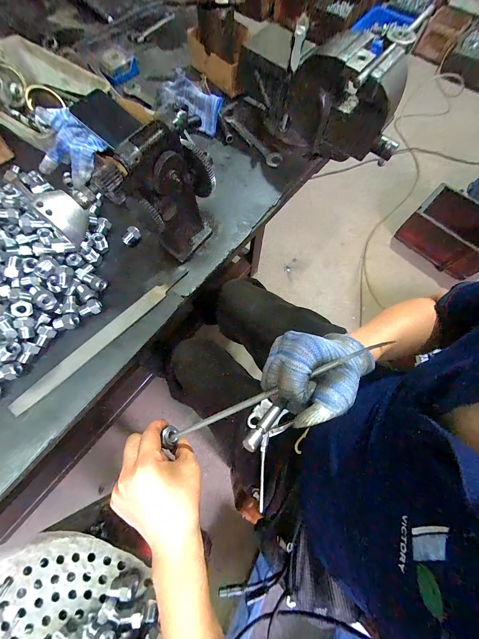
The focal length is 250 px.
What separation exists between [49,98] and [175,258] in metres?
0.411

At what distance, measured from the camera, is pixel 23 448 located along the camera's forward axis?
0.320 m

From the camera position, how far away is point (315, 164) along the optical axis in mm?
522

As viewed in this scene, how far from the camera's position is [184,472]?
0.804 ft

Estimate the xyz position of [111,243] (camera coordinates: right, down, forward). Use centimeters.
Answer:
(-21.5, -12.7, 41.6)

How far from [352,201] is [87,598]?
5.300ft

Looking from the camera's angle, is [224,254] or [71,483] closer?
[224,254]

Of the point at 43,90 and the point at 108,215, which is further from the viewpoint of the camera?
the point at 43,90

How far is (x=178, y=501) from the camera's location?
0.224m

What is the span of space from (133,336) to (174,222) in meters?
0.196

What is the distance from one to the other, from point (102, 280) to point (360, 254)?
47.18 inches

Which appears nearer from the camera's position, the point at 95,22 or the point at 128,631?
the point at 128,631

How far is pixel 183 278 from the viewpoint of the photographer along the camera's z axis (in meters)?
0.406

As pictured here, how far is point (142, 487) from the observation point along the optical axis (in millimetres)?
220

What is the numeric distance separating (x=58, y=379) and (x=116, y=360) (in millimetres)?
80

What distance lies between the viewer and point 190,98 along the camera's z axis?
0.500 metres

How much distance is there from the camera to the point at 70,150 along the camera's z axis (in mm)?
416

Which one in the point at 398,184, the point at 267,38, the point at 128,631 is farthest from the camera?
the point at 398,184

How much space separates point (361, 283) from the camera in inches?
42.15

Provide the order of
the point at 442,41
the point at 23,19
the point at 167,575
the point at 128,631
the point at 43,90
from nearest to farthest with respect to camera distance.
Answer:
the point at 167,575 → the point at 128,631 → the point at 43,90 → the point at 23,19 → the point at 442,41

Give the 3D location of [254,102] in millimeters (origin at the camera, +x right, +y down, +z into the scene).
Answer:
(31, -469, 533)

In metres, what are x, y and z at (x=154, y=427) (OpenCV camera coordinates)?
(-0.091, 0.116, 0.265)

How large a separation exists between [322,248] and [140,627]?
1.259m
